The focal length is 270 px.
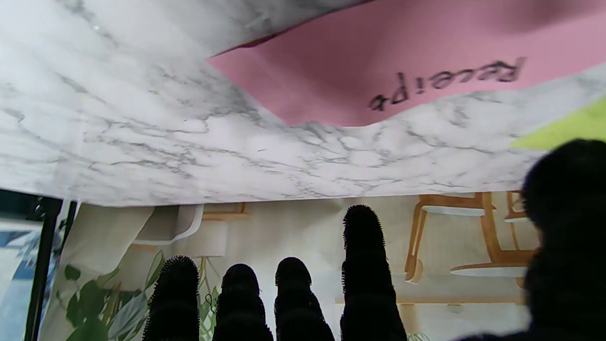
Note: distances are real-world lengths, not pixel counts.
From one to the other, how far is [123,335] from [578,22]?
25.05 inches

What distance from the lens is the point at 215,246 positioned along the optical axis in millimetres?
485

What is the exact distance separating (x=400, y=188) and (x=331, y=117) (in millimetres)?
244

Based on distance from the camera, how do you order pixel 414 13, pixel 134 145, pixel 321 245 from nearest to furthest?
pixel 414 13 → pixel 134 145 → pixel 321 245

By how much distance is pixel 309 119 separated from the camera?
0.18m

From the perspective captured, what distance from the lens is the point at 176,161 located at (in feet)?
0.88

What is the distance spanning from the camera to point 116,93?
0.490 feet

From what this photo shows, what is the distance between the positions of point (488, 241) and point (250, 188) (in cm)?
48.8

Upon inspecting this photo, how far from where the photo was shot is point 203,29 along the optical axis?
10.6 centimetres

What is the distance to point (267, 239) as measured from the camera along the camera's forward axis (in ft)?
1.63

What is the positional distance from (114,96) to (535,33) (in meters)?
0.20

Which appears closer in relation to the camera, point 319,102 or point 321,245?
point 319,102

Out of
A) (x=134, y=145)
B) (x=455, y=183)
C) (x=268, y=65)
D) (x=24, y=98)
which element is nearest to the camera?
(x=268, y=65)

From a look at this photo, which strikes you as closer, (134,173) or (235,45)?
(235,45)

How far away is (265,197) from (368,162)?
0.23m

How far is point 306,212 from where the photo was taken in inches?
20.07

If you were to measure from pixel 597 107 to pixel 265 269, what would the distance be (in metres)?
0.46

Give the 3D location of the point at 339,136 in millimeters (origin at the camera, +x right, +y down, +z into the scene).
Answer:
(28, -25, 208)

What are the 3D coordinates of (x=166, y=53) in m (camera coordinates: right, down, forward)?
(-0.059, -0.051, 0.119)

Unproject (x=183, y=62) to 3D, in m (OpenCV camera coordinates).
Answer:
(-0.055, -0.049, 0.125)

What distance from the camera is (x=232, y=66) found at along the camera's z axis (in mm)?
128

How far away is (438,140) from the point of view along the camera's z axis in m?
0.21

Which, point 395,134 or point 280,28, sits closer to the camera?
point 280,28
